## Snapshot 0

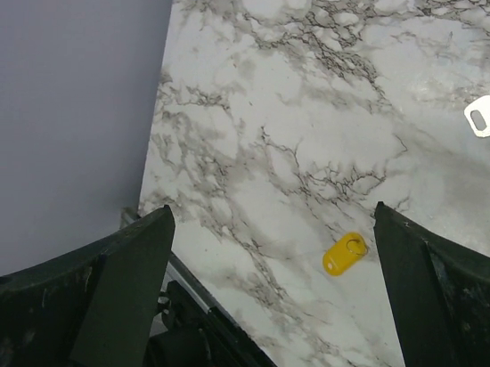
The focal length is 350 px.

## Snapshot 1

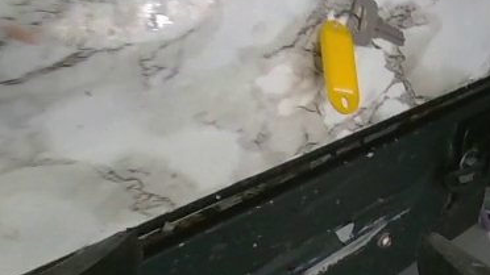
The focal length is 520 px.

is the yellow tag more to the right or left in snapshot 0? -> right
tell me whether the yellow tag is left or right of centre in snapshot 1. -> right
